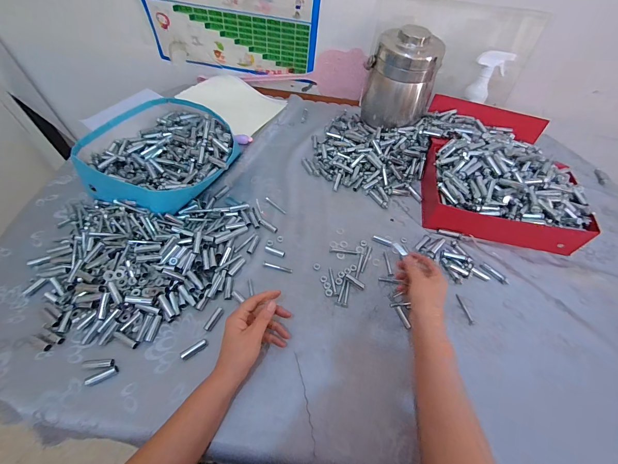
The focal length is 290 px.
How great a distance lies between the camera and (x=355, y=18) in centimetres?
72.9

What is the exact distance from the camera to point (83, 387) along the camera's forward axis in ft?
1.329

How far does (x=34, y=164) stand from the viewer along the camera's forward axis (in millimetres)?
1128

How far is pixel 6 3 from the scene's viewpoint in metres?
0.857

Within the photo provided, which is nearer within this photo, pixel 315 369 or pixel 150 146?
pixel 315 369

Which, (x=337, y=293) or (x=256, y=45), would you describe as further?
(x=256, y=45)

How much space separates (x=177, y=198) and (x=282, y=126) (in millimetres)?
358

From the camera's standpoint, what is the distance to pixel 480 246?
1.924ft

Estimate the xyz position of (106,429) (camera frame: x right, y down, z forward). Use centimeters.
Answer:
(-27.1, 26.4, 38.8)

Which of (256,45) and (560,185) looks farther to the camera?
(256,45)

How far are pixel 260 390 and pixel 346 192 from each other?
423 millimetres

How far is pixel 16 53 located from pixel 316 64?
3.296 feet

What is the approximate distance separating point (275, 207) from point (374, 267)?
0.782 feet

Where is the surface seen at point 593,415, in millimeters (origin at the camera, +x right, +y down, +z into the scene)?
(413, 266, 419)

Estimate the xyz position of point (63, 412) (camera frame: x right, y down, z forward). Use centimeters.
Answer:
(-33.2, 24.3, 39.1)

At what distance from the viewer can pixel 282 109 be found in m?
0.815

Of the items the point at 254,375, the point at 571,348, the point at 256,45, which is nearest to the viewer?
the point at 254,375

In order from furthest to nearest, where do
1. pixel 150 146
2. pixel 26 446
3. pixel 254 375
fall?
pixel 26 446 > pixel 150 146 > pixel 254 375

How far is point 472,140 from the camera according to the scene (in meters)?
0.639

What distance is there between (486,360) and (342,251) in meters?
0.292

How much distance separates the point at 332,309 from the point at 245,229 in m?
0.229

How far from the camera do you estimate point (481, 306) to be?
1.692 feet

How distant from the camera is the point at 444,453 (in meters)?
0.342
